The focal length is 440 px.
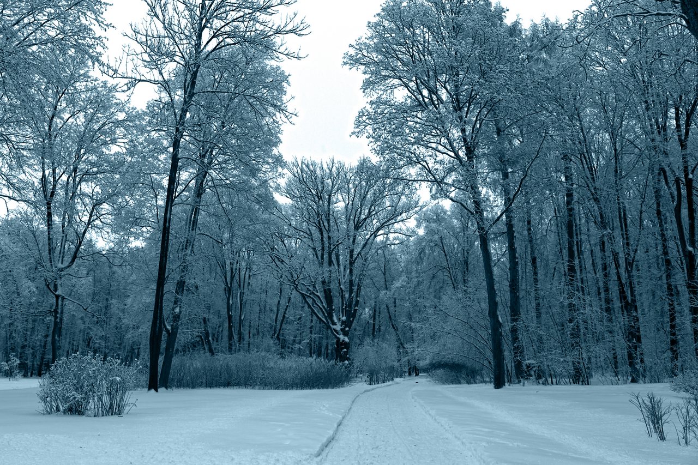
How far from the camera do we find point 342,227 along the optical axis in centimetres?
2739

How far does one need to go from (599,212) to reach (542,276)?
13551mm

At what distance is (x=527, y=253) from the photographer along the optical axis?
28688 mm

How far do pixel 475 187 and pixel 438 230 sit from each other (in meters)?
18.1

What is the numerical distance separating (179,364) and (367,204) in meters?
14.7

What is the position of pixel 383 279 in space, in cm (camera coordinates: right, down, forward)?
(329, 446, 4225)

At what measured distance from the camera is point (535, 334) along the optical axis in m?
17.7

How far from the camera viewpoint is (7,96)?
30.7 feet

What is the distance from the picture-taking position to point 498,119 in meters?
15.7

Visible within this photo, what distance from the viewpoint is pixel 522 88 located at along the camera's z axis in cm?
1500

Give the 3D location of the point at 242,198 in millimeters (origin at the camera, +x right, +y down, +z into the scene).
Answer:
(-3895, -1242, 16328)

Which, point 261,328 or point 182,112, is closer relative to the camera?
point 182,112

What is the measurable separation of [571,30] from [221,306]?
1481 inches

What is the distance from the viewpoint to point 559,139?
1574 centimetres

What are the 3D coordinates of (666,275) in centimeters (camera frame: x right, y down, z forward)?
(1086, 145, 1520)

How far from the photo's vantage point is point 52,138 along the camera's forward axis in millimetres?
15359

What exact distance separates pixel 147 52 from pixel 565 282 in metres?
15.7

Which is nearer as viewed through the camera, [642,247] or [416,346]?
[642,247]

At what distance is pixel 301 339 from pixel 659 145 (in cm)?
4414

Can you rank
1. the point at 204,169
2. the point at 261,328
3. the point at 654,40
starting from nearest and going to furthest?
1. the point at 654,40
2. the point at 204,169
3. the point at 261,328

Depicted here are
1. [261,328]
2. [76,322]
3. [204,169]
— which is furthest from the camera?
[261,328]

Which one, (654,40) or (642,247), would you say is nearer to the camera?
(654,40)

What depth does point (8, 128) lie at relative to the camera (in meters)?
12.6
